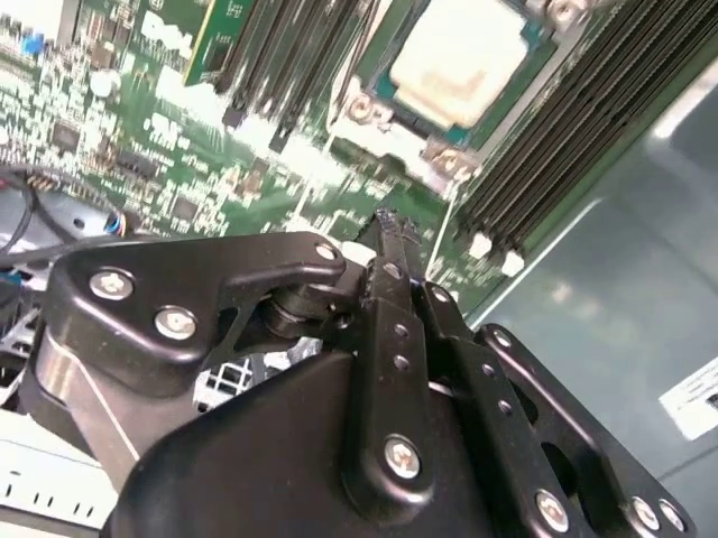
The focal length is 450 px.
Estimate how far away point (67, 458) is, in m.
0.198
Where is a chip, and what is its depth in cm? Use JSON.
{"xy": [65, 137], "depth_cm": 19.7}
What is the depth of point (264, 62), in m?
0.177
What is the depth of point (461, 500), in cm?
6.9
